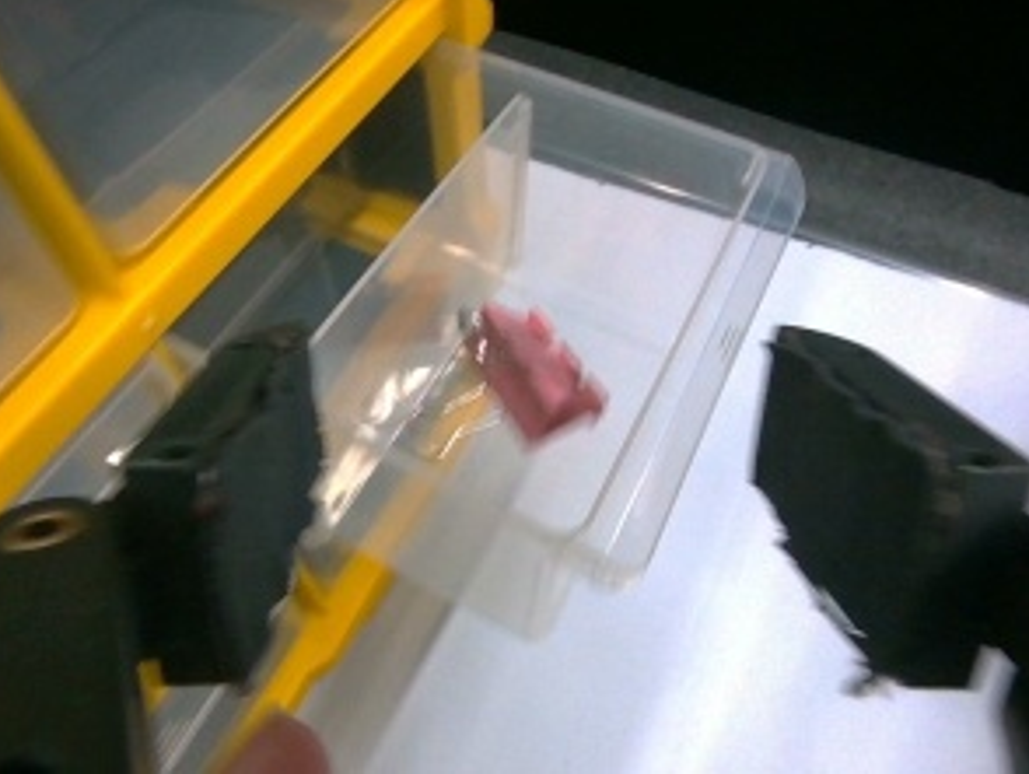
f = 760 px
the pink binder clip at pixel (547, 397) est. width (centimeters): 2.6
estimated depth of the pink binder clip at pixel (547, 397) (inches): 9.0
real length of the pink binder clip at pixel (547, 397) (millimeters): 44
